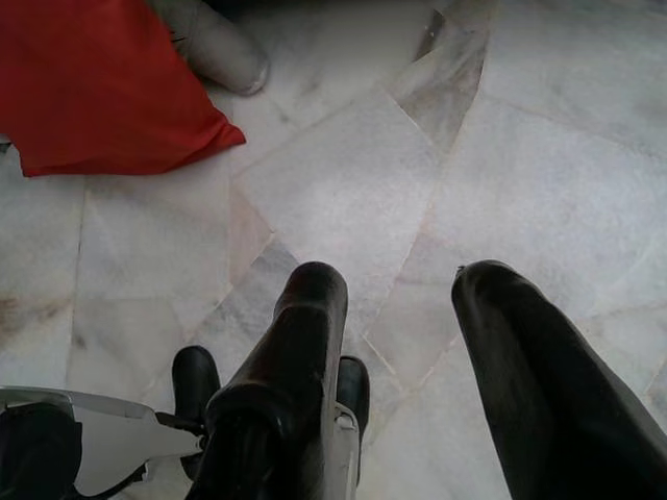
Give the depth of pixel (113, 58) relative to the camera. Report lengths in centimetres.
46.5
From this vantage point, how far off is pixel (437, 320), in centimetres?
63.2
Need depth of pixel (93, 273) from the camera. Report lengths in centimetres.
71.4
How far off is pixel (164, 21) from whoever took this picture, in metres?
0.591
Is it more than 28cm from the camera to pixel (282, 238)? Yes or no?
Yes
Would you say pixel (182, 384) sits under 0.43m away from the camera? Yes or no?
No
